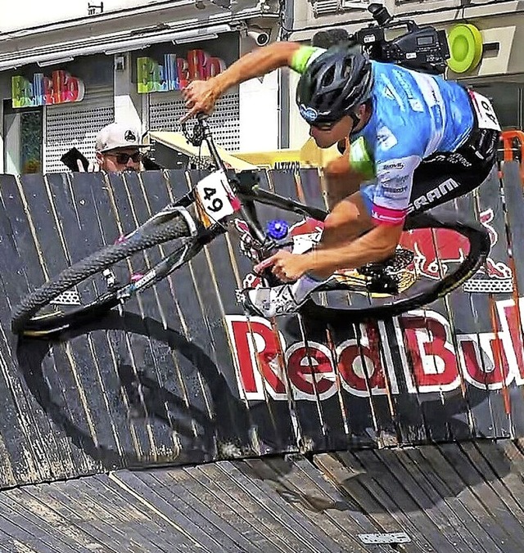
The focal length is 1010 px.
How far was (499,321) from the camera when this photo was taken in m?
6.78

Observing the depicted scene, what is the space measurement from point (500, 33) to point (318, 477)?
33.5ft

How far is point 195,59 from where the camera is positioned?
60.3ft

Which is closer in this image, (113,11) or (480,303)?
(480,303)

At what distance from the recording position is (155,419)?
6.05 metres

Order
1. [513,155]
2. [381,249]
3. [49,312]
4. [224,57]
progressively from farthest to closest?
[224,57] > [513,155] > [49,312] > [381,249]

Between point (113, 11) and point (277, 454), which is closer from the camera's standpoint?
point (277, 454)

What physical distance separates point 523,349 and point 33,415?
10.5 feet

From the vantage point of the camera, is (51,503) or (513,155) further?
(513,155)

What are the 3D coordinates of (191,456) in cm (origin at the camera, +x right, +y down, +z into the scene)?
(-42, 108, 607)

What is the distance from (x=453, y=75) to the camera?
1493 centimetres

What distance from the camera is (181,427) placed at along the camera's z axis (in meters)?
6.09

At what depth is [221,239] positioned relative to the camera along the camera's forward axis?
6.61m

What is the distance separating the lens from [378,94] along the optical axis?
5020mm

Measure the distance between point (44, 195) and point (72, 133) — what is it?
15.9 metres

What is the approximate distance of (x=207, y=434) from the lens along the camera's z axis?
20.1 ft

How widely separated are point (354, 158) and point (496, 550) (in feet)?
7.50

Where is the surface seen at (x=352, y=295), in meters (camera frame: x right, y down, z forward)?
(0.60, 0.13, 6.72)

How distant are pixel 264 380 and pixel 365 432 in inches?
28.9

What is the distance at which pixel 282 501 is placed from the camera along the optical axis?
18.2 feet

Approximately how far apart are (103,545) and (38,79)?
18.7 m

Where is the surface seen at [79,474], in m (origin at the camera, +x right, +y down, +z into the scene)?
(-1.04, 1.13, 5.79)

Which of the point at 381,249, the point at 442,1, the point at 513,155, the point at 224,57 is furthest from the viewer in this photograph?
the point at 224,57
